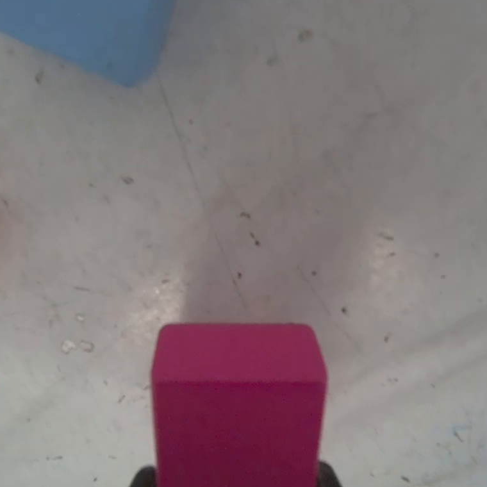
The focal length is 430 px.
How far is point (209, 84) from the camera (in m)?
0.12
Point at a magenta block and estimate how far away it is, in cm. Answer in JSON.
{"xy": [239, 379], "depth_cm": 6.7}
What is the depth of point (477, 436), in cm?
16.3
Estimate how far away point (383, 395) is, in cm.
16.0
